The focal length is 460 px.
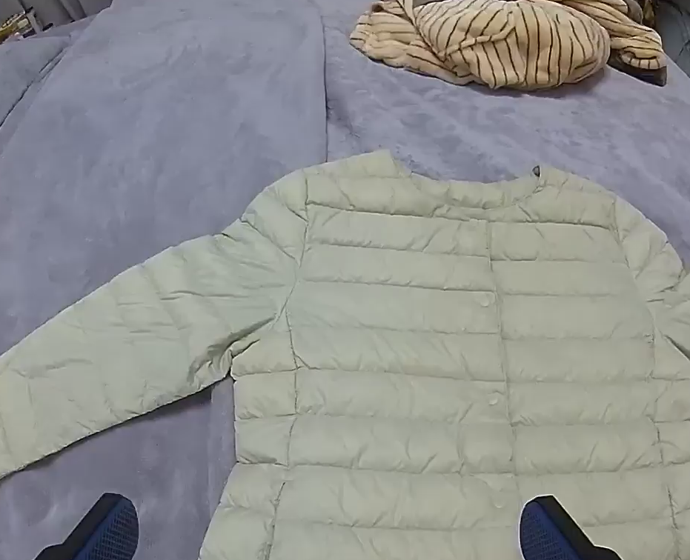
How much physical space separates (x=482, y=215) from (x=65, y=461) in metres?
0.474

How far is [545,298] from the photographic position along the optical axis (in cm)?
39.7

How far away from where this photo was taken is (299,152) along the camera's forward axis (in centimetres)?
53.5

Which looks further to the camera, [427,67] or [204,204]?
[427,67]

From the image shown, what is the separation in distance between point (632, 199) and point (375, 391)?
0.404m

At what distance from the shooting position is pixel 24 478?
1.087ft

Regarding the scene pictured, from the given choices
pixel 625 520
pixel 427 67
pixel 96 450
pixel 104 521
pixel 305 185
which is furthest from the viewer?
pixel 427 67

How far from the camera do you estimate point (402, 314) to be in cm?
39.2

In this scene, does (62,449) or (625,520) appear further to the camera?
(62,449)

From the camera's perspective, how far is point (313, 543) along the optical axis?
0.874 ft

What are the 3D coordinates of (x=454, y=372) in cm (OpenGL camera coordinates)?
(8.9, -7.3, -35.8)

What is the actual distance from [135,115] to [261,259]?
388 mm

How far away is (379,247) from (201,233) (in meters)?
0.191

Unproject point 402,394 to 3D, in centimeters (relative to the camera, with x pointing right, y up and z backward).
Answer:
(4.5, -8.8, -34.4)

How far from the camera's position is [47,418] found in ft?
1.154

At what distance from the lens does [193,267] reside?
16.61 inches

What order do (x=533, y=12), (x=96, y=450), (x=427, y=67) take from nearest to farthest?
(x=96, y=450) → (x=533, y=12) → (x=427, y=67)

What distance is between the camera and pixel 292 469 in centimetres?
30.5

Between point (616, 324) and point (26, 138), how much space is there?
909 mm

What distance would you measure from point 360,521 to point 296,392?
0.376ft

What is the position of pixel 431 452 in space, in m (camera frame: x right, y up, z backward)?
(0.064, -0.123, -0.310)

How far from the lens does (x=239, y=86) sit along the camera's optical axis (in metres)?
0.629

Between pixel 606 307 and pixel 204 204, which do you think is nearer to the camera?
pixel 606 307
